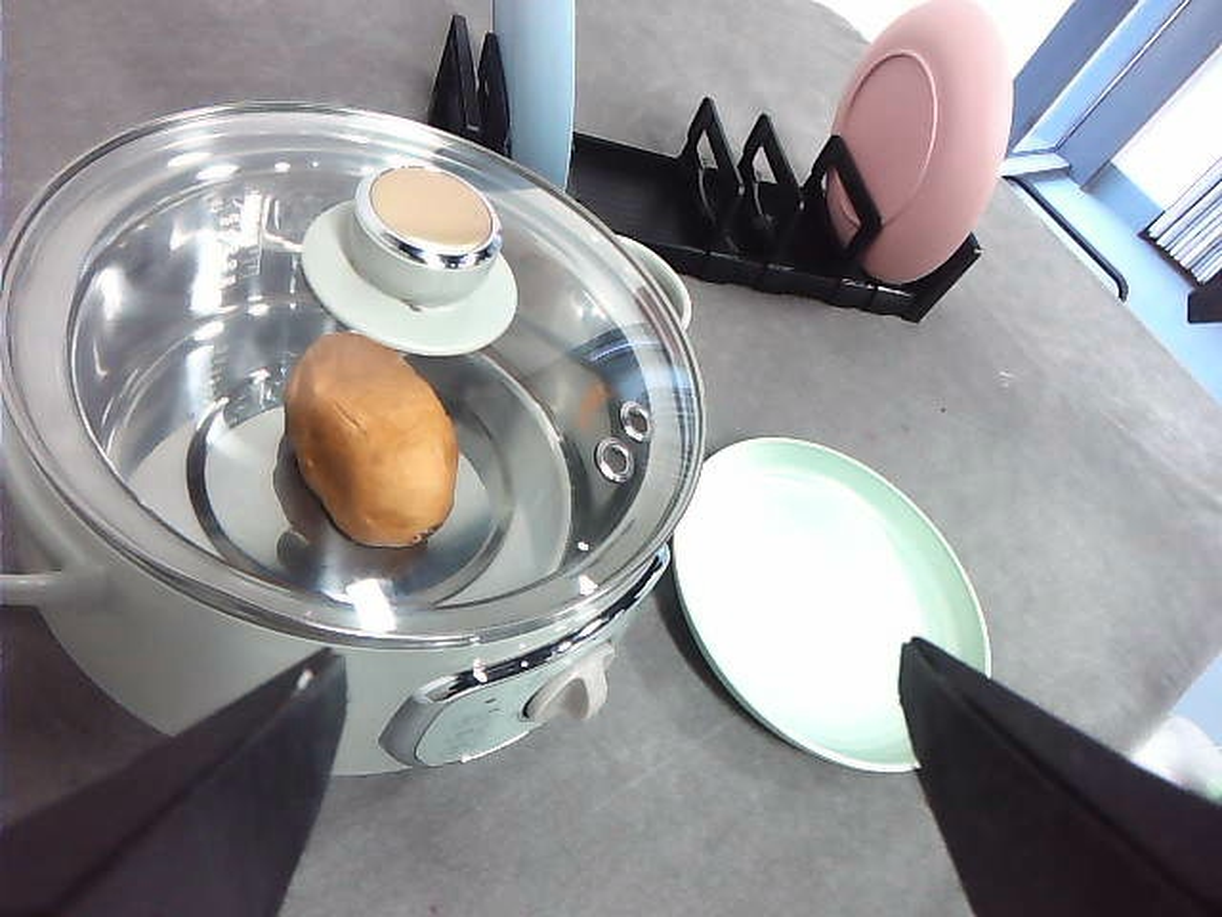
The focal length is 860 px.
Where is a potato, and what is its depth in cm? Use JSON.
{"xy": [367, 425], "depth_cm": 33.2}
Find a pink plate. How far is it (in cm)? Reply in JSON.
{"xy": [923, 115], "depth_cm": 59.8}
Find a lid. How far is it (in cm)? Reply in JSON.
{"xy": [163, 310], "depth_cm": 33.9}
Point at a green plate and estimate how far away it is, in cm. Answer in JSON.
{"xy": [812, 568], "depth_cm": 52.3}
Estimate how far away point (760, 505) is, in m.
0.536
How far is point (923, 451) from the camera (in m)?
0.635
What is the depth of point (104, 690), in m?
0.311
